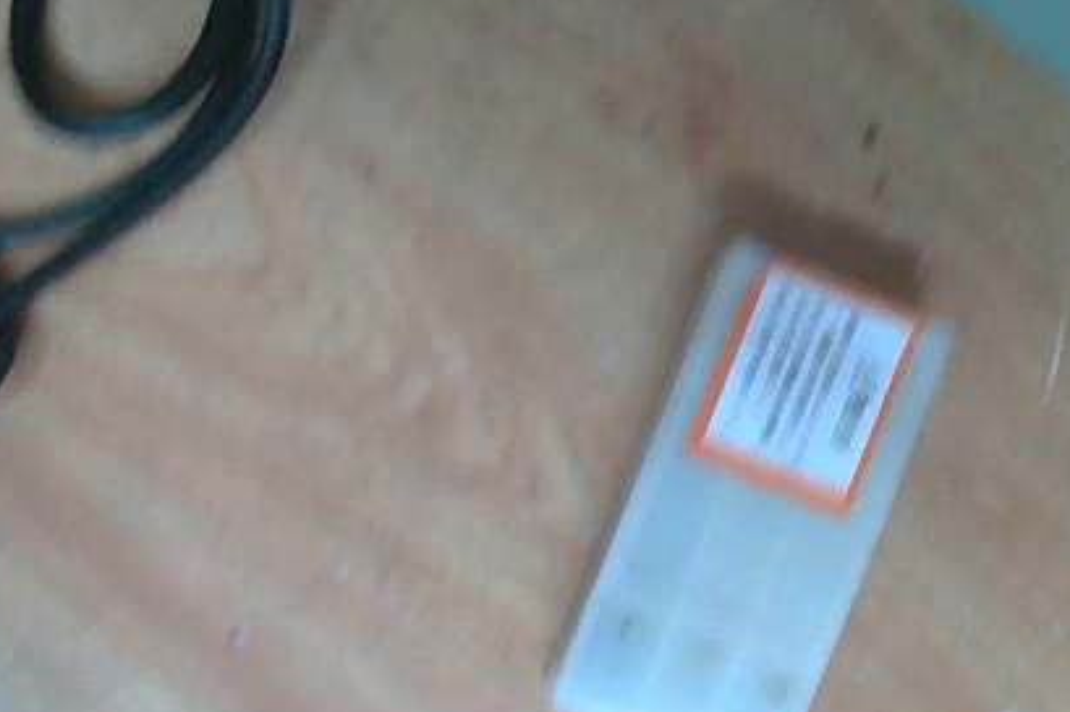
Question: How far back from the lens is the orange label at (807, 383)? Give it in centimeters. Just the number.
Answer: 19.6

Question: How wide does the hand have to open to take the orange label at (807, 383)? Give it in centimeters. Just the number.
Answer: 3.4

